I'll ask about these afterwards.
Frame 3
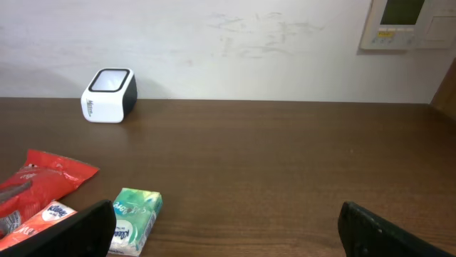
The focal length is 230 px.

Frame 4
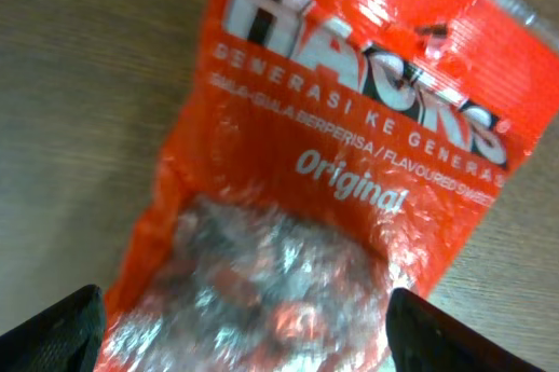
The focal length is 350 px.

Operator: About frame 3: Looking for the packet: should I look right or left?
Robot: Left
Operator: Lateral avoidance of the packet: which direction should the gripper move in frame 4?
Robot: Left
